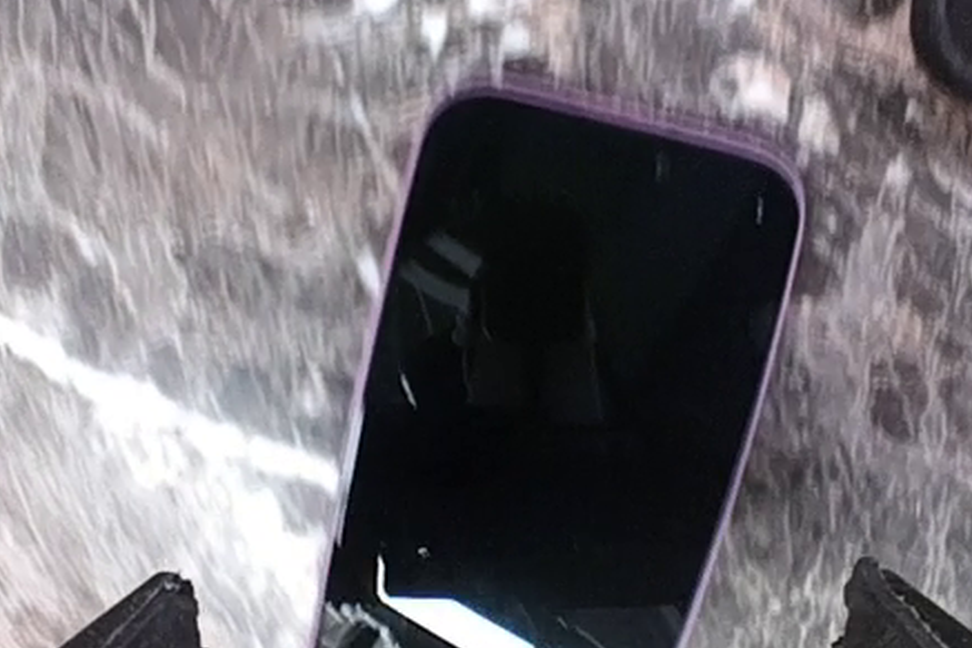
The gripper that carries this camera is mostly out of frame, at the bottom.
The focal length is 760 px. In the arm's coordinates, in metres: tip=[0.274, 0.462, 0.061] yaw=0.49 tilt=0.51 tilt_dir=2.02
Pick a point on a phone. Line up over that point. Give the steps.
Phone: at (563, 381)
Spot straight below the gripper: (518, 527)
Gap right in the image ≈ 0.008 m
Gap up in the image ≈ 0.028 m
Image right, in the arm's axes = (cos(yaw), sin(yaw)) = (cos(0.49), sin(0.49)) = (0.882, 0.471)
Image up, in the arm's axes = (-sin(yaw), cos(yaw)) = (-0.471, 0.882)
Move = gap right × image right + gap up × image up = 0.008 × (0.882, 0.471) + 0.028 × (-0.471, 0.882) = (-0.006, 0.028) m
Goal = tip + move = (0.274, 0.462) + (-0.006, 0.028) = (0.268, 0.490) m
Distance to move = √((-0.006)² + 0.028²) = 0.029 m
Lined up already (within 0.02 m)? 0.029 ≥ 0.02, so no
